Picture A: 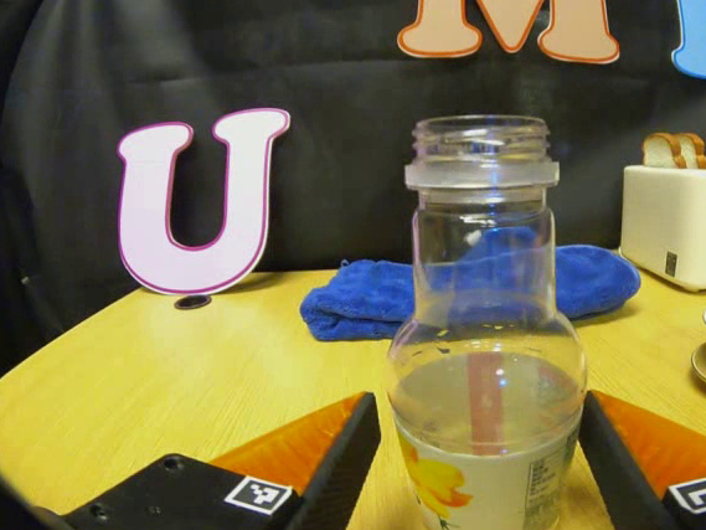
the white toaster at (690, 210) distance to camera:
30 centimetres.
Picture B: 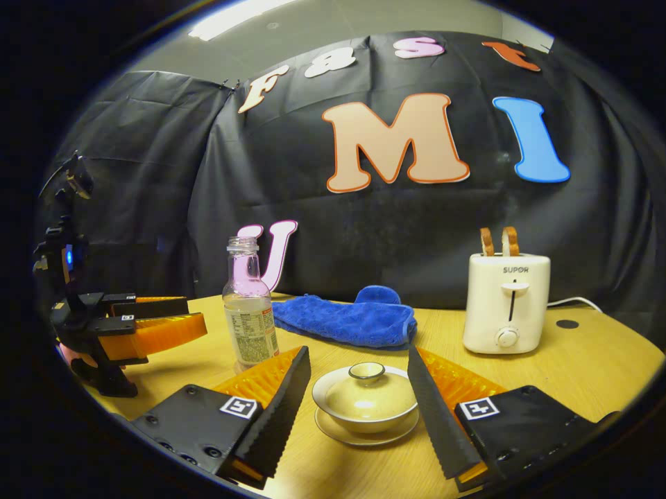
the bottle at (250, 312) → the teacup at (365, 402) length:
17 centimetres.
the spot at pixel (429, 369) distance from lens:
10 centimetres.
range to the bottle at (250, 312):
24 centimetres.
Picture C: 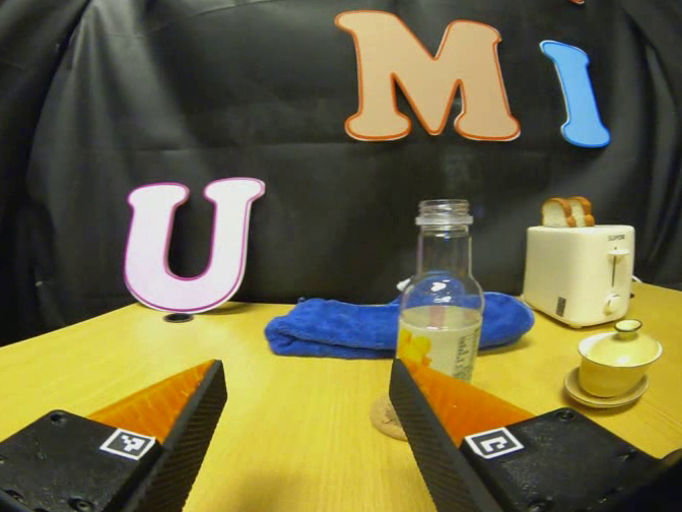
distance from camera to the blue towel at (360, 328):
39 centimetres.
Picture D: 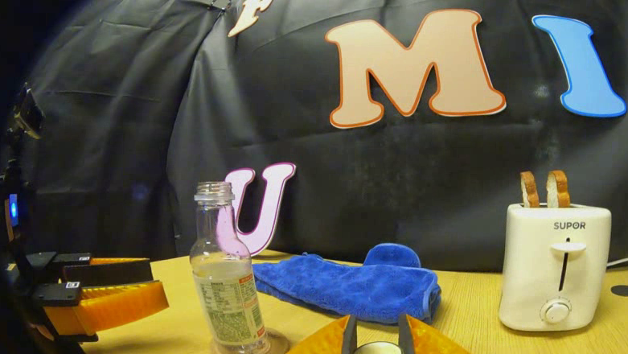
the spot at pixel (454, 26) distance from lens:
44 centimetres.
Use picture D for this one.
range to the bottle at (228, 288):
21 centimetres.
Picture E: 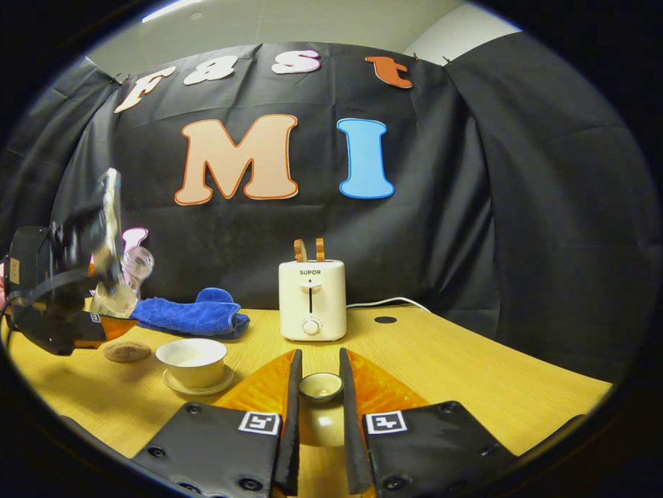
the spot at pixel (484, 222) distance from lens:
59 centimetres.
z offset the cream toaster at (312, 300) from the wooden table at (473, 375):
18 centimetres.
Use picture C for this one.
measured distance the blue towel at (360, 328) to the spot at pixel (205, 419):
30 centimetres.
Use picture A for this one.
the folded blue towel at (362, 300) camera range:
37 centimetres.
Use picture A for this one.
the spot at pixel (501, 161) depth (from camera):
8 centimetres.
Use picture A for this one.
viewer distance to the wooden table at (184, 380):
31 centimetres.
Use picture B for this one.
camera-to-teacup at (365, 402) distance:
12 centimetres.
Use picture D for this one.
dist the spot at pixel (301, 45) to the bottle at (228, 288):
73 centimetres.
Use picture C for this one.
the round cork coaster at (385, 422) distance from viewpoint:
22 centimetres.
